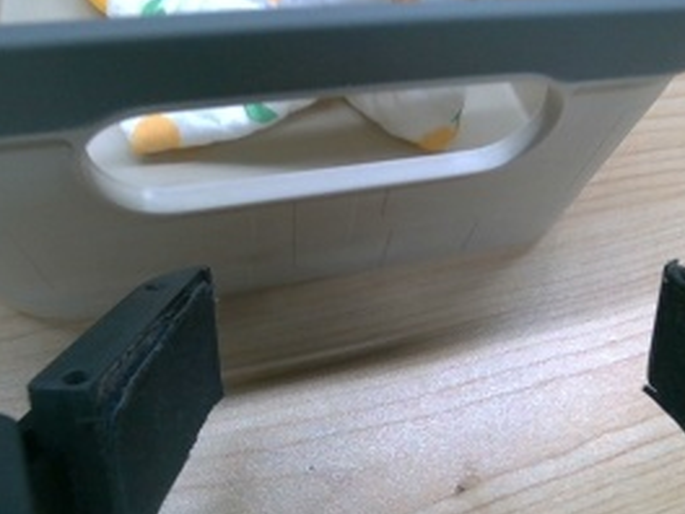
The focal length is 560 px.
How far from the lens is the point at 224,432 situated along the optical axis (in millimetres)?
137

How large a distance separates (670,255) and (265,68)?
15.2cm

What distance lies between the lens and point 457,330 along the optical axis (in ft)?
0.508

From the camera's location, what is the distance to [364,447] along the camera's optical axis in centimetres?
13.7

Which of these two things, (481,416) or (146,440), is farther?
(481,416)

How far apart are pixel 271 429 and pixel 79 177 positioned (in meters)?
0.074

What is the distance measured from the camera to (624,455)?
140 mm

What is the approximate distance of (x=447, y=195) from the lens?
0.126 meters

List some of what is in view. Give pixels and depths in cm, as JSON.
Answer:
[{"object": "grey bin", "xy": [216, 58], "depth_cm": 8.0}]

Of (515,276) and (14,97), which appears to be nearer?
(14,97)

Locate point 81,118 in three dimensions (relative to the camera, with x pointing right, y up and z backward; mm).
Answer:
(-38, 20, -84)

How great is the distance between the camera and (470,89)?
0.670ft

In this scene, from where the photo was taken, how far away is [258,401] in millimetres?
141

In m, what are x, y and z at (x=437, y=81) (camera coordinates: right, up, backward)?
(0.016, 0.029, -0.092)

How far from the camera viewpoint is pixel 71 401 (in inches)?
2.50

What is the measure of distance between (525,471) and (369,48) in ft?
0.352

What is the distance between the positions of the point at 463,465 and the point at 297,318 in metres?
0.057

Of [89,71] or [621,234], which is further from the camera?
[621,234]
